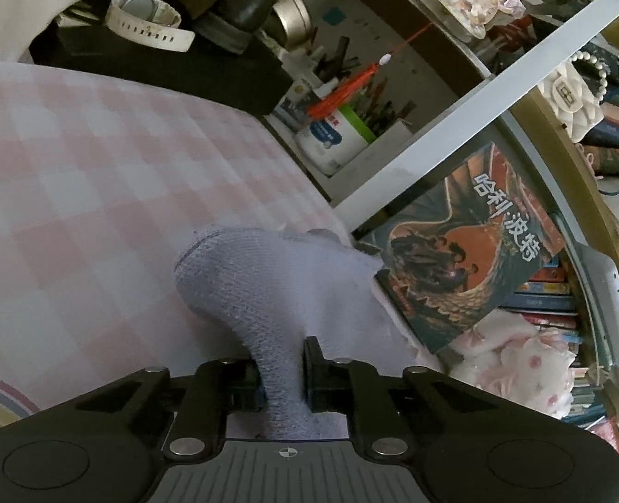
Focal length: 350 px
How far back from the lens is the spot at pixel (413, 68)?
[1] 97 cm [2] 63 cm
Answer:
[2]
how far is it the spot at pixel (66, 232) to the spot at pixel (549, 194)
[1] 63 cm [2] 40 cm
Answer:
[1]
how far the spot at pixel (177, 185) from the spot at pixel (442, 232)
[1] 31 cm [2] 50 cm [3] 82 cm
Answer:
[1]
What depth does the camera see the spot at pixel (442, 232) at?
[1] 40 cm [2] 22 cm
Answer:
[1]
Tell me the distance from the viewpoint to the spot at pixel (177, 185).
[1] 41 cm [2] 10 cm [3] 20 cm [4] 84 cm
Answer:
[3]
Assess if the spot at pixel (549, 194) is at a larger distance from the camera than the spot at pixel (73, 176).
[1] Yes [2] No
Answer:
[1]
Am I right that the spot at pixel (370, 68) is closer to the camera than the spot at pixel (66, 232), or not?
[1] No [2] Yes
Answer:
[1]
